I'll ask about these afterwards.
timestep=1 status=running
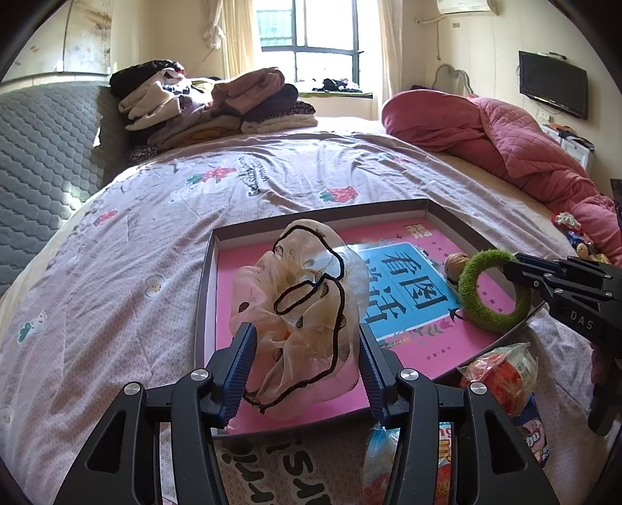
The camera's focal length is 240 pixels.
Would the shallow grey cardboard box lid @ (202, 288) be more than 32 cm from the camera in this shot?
no
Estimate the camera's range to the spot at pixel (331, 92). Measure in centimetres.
~228.6 cm
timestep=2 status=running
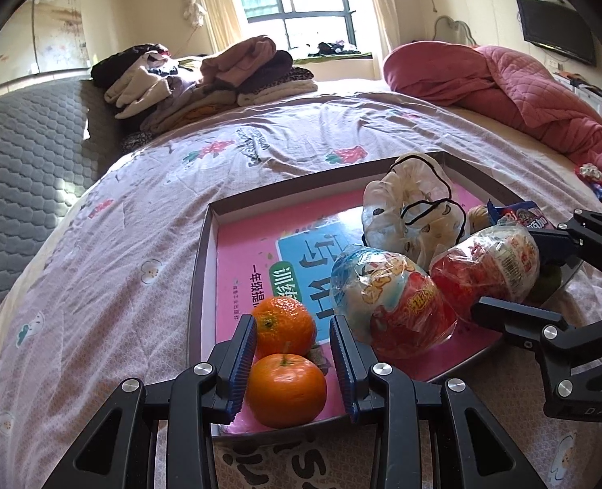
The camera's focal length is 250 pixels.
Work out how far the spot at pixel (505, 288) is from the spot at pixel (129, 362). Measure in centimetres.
~25.6 cm
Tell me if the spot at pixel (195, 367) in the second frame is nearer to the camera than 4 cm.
no
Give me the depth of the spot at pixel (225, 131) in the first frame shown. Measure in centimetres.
~99.0 cm
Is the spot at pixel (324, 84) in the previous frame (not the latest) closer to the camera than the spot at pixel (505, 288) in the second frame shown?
no
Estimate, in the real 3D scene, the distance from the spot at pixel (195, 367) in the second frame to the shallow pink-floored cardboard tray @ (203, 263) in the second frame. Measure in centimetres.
~12.6 cm
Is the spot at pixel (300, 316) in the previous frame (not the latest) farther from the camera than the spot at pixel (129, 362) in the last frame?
no
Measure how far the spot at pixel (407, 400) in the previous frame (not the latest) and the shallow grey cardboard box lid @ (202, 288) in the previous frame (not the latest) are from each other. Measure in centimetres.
~17.8 cm
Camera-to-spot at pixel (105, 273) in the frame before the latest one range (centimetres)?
~24.2 cm
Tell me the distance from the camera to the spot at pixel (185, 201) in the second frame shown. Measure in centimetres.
~32.7 cm
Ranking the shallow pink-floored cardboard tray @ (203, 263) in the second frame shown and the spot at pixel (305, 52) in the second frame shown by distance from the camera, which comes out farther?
the spot at pixel (305, 52) in the second frame shown
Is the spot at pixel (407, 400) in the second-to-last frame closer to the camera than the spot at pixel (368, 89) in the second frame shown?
yes
